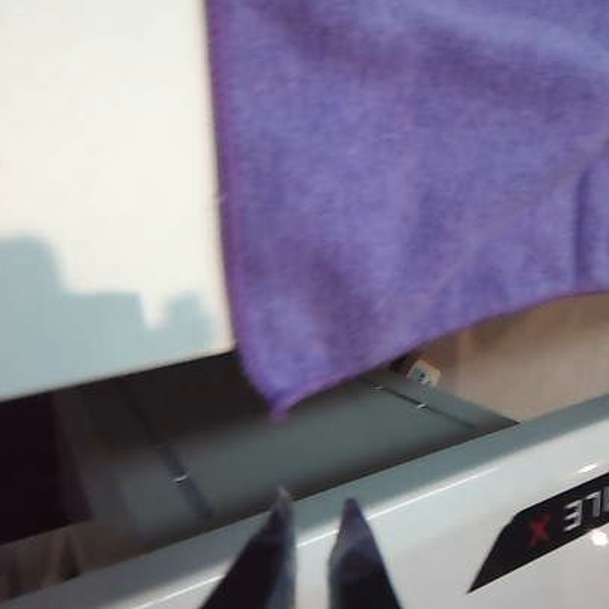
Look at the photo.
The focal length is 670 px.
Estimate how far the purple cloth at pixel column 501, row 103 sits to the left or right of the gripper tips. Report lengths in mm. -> 47 mm to the right or so.
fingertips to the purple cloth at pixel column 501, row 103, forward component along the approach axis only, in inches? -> Around 6.1 in forward.
